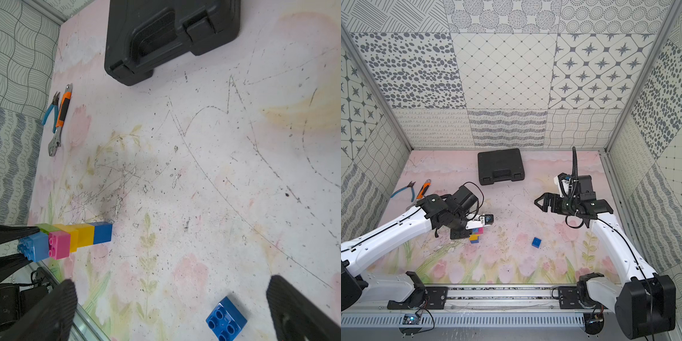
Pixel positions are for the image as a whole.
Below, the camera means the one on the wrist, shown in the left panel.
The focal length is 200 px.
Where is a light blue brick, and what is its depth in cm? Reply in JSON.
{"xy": [37, 246], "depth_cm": 28.6}
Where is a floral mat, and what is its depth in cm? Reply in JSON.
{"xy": [289, 154], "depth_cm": 22.1}
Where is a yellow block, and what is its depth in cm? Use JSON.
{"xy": [77, 238], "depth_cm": 32.3}
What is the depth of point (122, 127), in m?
0.413
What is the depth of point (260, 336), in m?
0.218
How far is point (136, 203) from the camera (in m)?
0.362
